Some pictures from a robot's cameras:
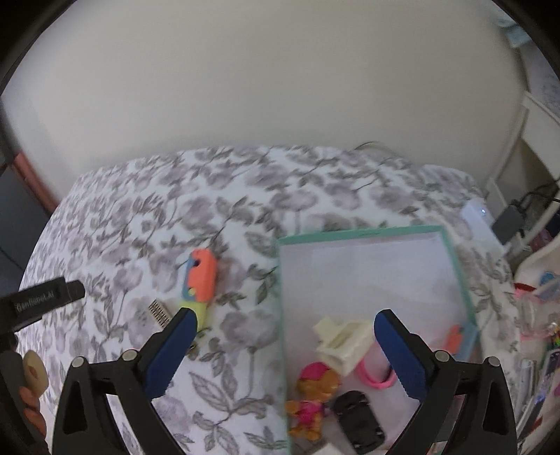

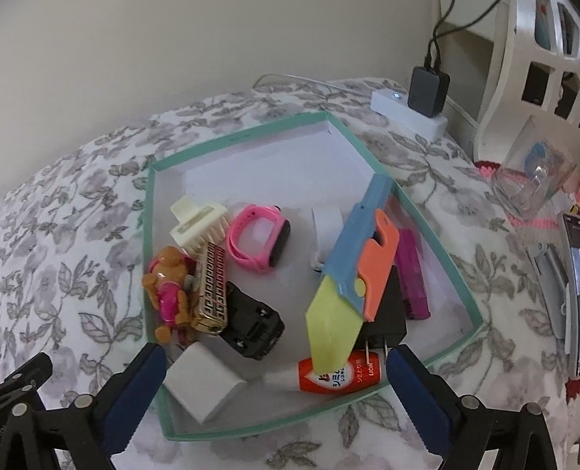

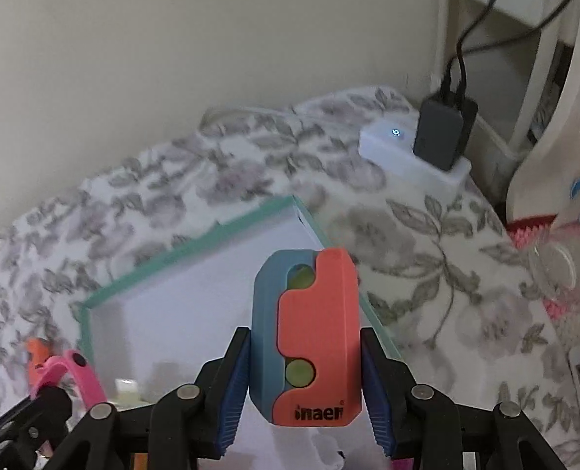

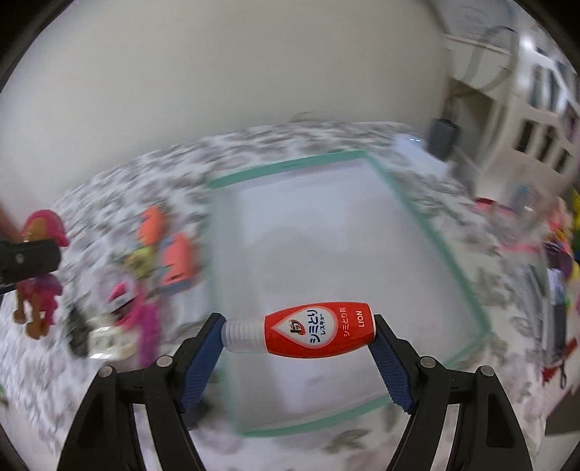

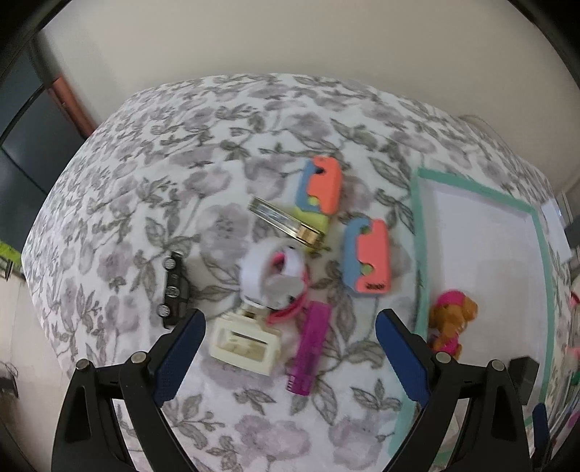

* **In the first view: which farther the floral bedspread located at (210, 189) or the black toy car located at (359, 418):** the floral bedspread
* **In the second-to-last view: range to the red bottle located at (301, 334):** 3.7 inches
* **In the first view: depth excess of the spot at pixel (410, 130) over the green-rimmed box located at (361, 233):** 3.5 inches
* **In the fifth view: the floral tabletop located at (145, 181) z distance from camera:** 10.9 inches
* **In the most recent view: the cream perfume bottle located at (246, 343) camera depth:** 7.0 inches
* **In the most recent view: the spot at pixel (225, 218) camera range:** 9.3 inches
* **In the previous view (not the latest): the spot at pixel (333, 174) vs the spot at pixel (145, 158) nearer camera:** the spot at pixel (333, 174)
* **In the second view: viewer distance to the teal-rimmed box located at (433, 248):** 7.6 inches
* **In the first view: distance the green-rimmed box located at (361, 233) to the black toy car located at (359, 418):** 8.2 inches
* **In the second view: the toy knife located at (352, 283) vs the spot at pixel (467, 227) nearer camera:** the toy knife located at (352, 283)
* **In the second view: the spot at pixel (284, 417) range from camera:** 5.8 inches
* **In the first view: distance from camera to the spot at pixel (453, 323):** 7.7 inches
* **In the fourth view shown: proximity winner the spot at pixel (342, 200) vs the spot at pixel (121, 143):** the spot at pixel (342, 200)
